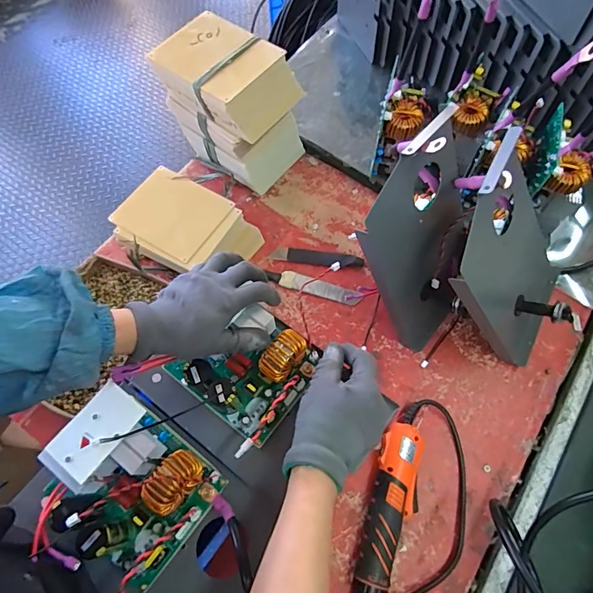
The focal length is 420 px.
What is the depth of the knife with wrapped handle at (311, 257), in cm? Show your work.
Opposite edges: (272, 252), (364, 264)
True size: about 14.5 cm
Size in the image = sqrt((364 - 272)^2 + (264 - 252)^2) = 93 px
Depth = focal length * true size / size in the image = 420 * 14.5 / 93 = 65.5 cm
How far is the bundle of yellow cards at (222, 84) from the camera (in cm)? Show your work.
Opposite edges: (178, 29), (282, 118)
True size: about 19.7 cm
Size in the image = sqrt((282 - 178)^2 + (118 - 29)^2) = 137 px
Depth = focal length * true size / size in the image = 420 * 19.7 / 137 = 60.4 cm
